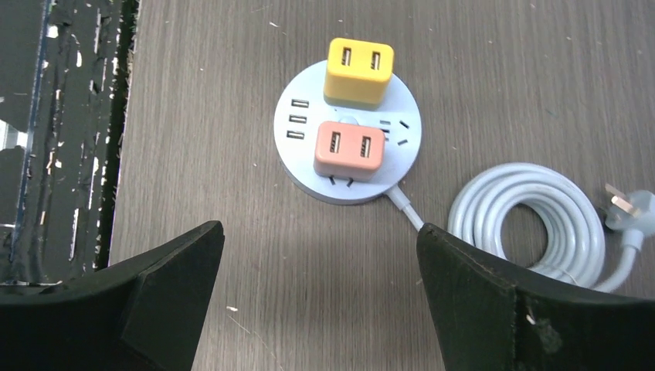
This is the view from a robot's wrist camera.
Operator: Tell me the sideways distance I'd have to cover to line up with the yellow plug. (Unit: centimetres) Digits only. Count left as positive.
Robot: -2.6
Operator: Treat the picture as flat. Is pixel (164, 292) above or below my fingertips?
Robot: below
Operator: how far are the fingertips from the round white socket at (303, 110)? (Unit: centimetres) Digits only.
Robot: 12.1
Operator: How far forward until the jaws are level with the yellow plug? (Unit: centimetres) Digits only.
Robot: 10.8
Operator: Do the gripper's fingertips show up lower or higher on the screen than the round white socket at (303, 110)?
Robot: lower
